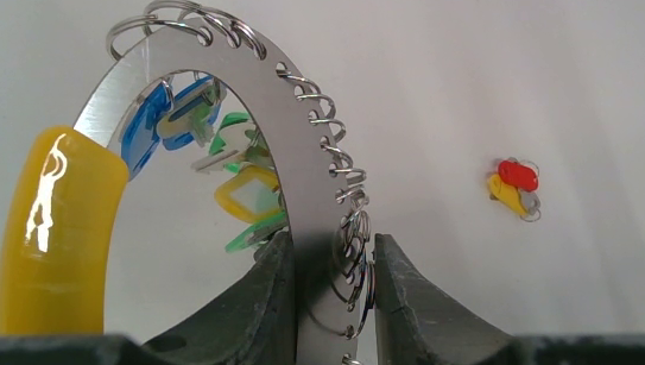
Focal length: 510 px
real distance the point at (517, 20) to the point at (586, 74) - 4 in
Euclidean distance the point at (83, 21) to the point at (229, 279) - 8 in
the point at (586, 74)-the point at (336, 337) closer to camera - the point at (336, 337)
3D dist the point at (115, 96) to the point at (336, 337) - 4 in
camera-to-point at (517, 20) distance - 21 in
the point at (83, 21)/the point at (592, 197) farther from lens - the point at (592, 197)
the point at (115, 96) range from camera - 6 in
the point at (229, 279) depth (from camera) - 13 in
